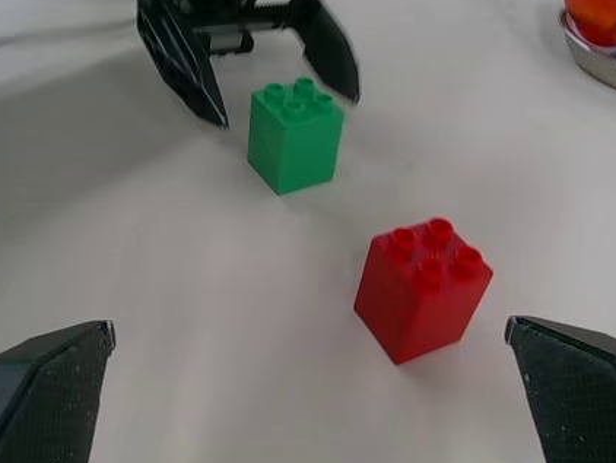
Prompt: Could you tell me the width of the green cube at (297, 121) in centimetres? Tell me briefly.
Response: Around 4.3 cm, I'd say.

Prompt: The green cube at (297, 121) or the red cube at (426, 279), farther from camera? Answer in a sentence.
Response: The green cube is further away.

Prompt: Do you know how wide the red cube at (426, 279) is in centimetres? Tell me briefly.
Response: 4.8 cm or so.

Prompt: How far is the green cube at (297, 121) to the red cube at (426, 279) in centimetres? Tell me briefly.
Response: Best guess: 10.2 cm.

